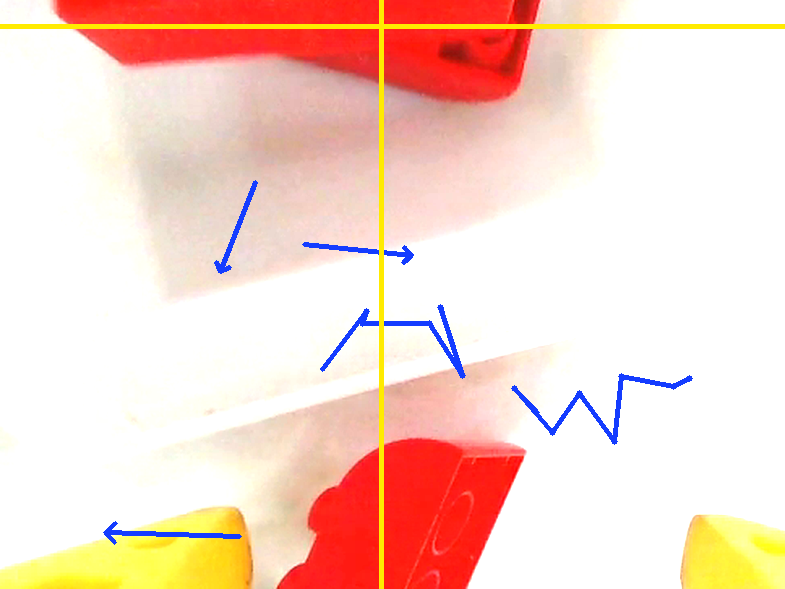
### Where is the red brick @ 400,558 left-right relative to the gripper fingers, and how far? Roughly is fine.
1 centimeter left

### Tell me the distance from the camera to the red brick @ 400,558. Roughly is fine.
10 centimeters

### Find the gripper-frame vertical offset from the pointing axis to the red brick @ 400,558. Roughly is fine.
1 centimeter down

